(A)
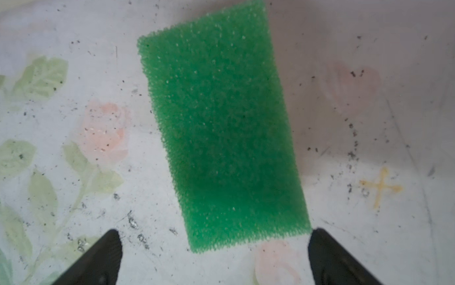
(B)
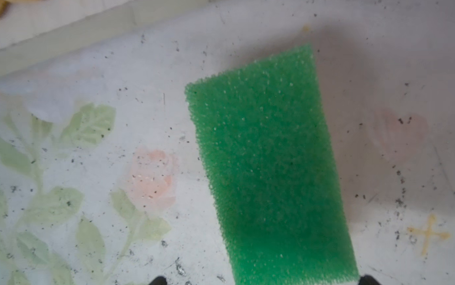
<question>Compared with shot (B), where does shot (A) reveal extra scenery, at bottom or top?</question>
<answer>bottom</answer>
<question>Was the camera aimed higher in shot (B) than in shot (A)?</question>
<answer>yes</answer>
